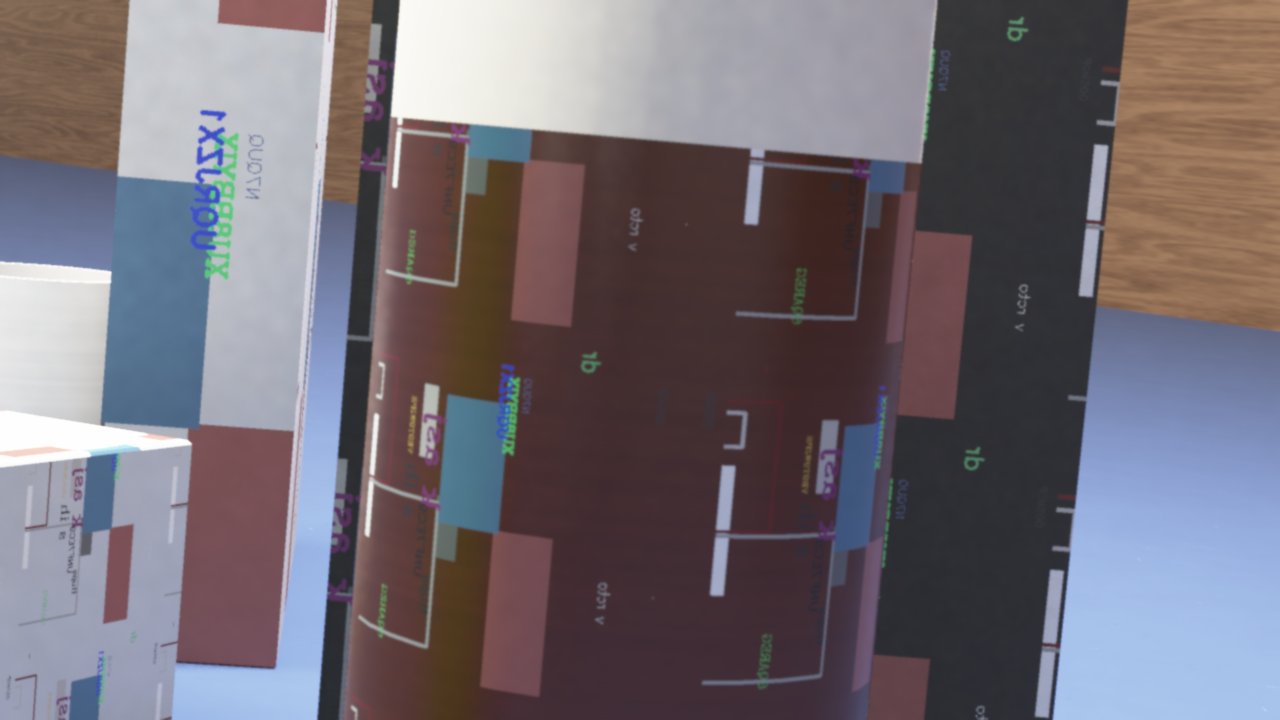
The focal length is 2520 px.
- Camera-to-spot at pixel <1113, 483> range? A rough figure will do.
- Approx. 128 cm
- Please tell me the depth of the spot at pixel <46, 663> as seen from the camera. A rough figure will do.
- Approx. 58 cm
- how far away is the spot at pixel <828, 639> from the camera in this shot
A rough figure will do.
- Approx. 40 cm
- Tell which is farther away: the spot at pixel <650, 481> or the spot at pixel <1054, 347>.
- The spot at pixel <1054, 347>
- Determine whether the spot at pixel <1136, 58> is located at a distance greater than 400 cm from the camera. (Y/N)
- N
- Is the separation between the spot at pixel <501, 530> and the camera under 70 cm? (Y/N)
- Y
